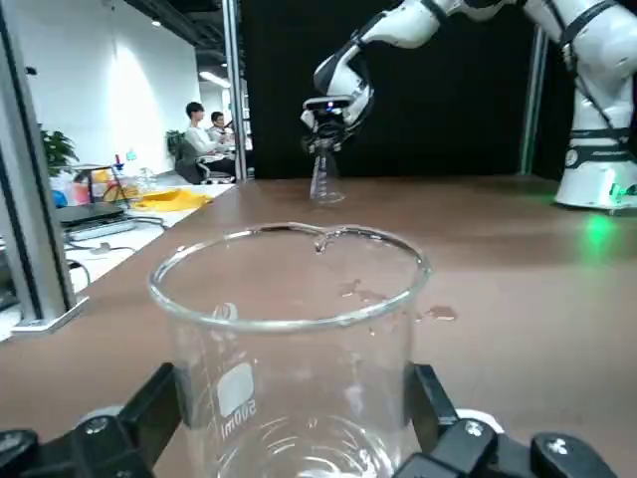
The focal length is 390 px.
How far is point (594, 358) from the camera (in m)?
0.349
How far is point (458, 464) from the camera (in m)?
0.080
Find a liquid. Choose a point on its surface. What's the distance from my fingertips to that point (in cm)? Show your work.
Where the fingertips would meet: pixel (299, 369), depth ~ 15.6 cm
Liquid: pixel (328, 447), depth ~ 14.8 cm
Forward = object depth - fingertip depth = 14.8 - 15.6 = -0.8 cm
Right of the fingertips ~ 1.2 cm
Down from the fingertips ~ 2.8 cm
Straight-line distance = sqrt(forward**2 + right**2 + down**2) = sqrt((-0.8)**2 + 1.2**2 + 2.8**2) = 3.1 cm
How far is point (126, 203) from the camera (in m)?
1.124
